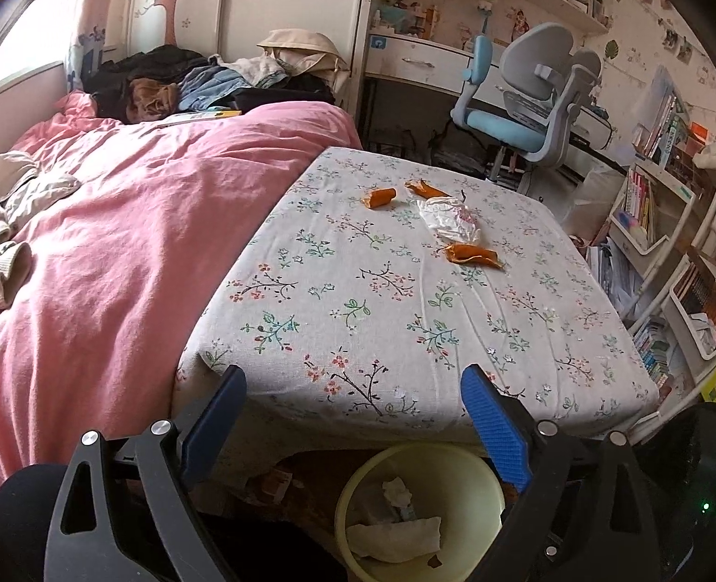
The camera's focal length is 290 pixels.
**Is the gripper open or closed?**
Open

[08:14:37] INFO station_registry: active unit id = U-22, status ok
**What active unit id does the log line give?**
U-22

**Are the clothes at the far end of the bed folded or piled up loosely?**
They are piled up loosely in a heap.

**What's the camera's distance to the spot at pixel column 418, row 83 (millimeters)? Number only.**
949

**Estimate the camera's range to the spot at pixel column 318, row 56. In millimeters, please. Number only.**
771

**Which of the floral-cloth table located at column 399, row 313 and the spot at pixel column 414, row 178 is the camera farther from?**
spot at pixel column 414, row 178

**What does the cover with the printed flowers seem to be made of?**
Fabric

